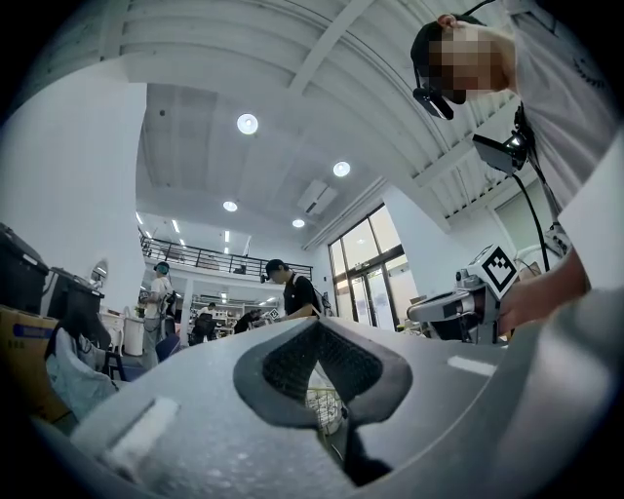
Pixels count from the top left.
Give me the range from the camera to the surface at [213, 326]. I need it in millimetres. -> I'd say 2729 millimetres.
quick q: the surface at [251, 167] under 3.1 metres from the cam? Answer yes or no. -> no
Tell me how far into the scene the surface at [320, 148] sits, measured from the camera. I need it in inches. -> The camera is 165.4 inches from the surface at [320, 148].
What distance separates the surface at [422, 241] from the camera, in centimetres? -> Depth: 328.6 centimetres.
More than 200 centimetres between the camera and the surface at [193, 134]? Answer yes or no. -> yes
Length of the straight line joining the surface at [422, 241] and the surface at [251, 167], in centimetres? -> They're about 577.5 centimetres apart.
